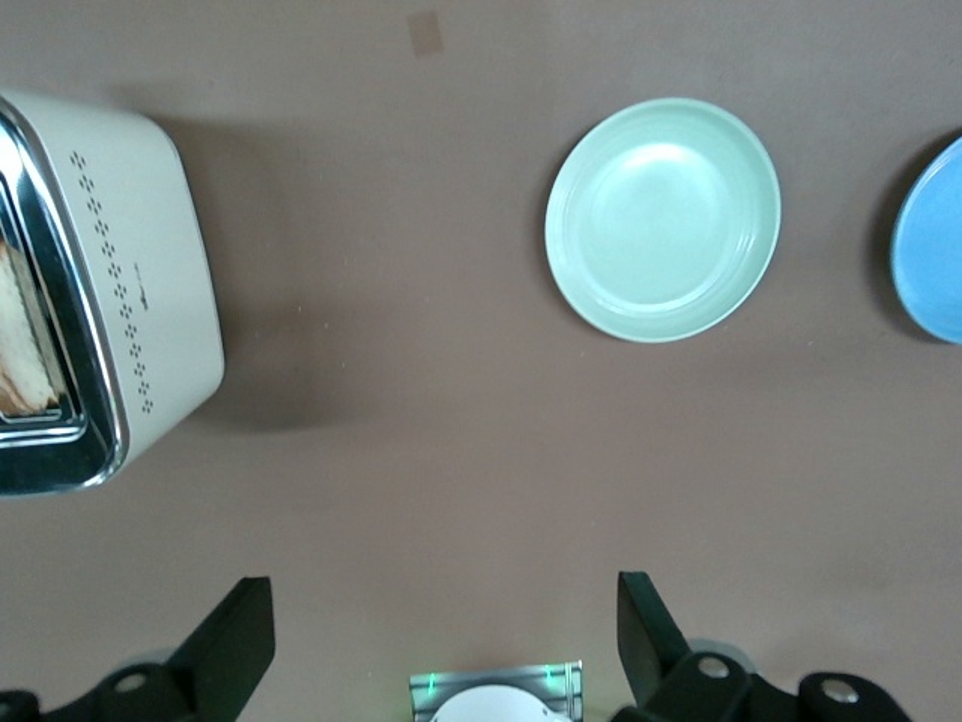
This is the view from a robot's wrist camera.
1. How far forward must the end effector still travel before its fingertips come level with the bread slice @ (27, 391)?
approximately 0.184 m
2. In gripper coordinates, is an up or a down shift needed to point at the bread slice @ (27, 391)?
up
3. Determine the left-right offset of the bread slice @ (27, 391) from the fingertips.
left: 0.264 m
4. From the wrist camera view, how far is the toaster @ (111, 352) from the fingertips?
approximately 0.303 m
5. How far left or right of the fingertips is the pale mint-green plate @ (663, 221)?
right: 0.164 m
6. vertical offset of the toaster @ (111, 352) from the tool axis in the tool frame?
up: 0.054 m
